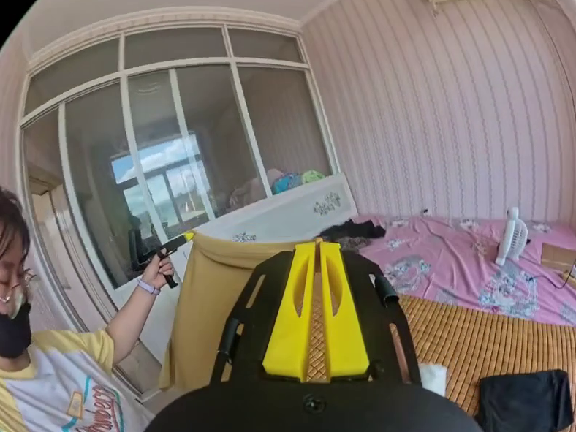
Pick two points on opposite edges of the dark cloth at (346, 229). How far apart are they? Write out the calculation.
Real size ≈ 59.6 cm
Endpoints: (322, 231), (382, 227)
Apparent size = √((382 − 322)² + (231 − 227)²) = 60 px
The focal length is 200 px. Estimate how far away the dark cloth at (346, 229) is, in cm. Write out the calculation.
Distance = focal length × real size / apparent size = 200 × 59.6 / 60 = 198.7 cm
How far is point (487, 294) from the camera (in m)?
0.82
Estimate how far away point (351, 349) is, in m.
0.06
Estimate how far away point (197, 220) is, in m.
1.54
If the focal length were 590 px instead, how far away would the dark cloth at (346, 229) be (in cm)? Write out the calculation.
Distance = focal length × real size / apparent size = 590 × 59.6 / 60 = 586.1 cm
